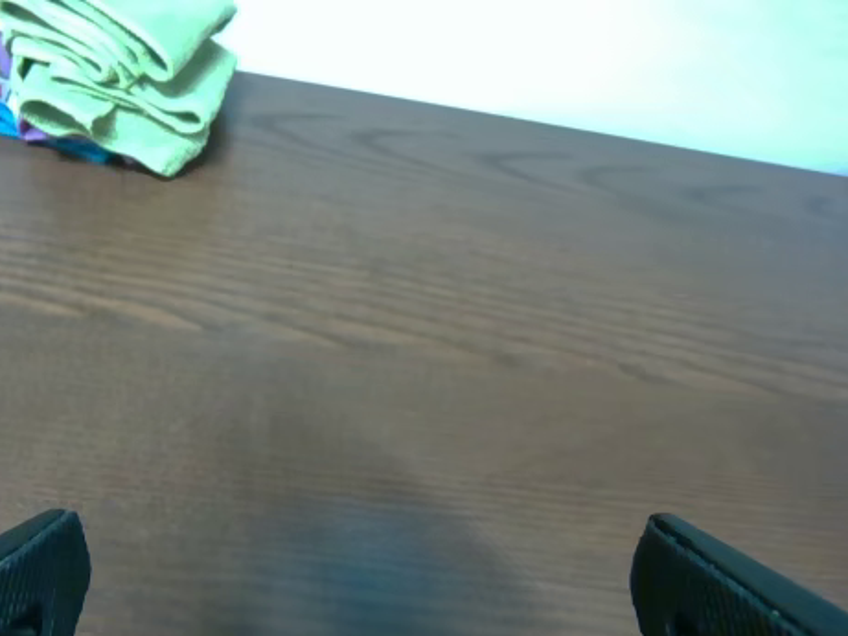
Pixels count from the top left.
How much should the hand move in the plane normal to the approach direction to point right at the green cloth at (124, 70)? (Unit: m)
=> 0.142 metres left / 0.056 metres up
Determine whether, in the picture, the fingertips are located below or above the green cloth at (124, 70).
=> below
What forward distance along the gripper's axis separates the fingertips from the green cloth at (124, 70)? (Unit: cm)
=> 32.5 centimetres
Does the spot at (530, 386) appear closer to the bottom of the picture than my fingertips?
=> no
